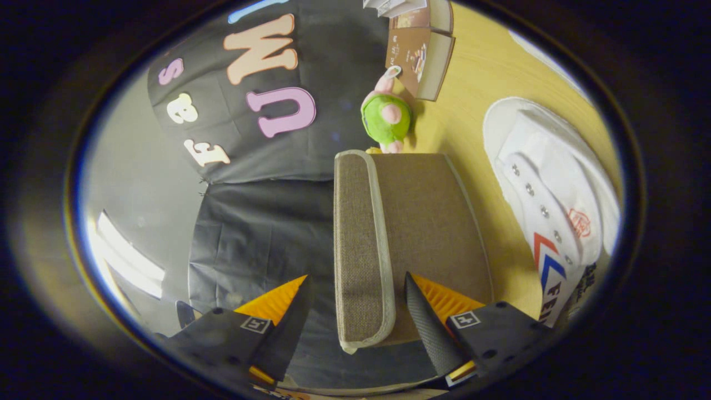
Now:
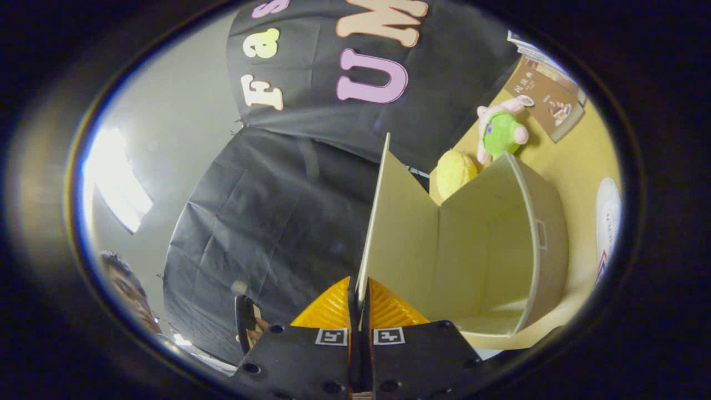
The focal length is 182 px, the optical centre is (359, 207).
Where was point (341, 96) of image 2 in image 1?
[269, 135]
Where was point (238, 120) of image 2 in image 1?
[201, 180]
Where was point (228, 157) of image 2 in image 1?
[205, 217]
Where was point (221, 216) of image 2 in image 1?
[218, 267]
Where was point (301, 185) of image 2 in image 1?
[270, 223]
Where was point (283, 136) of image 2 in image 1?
[243, 184]
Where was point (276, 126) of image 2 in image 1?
[233, 178]
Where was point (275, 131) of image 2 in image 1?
[235, 182]
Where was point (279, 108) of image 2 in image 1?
[227, 161]
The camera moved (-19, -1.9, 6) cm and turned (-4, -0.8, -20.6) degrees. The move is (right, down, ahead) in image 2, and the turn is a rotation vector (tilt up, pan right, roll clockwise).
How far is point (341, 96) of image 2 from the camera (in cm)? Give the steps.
Same point in image 1: (269, 135)
Lens distortion: too large to triangulate
Depth by eye ≈ 72.0 cm
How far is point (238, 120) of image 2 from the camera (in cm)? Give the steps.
Same point in image 1: (201, 180)
Lens distortion: too large to triangulate
Depth by eye ≈ 105.5 cm
